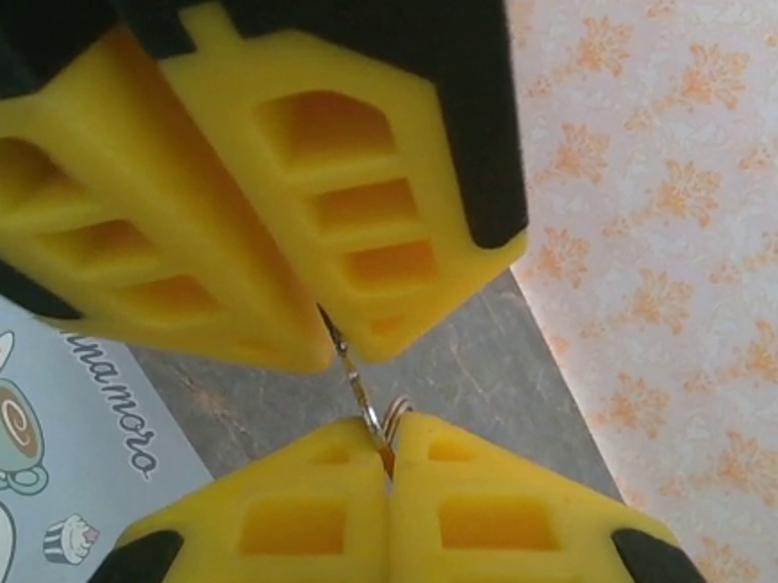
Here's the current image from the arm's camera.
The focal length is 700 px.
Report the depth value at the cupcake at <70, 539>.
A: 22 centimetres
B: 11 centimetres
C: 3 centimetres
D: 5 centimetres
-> A
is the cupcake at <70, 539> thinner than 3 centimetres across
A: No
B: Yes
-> B
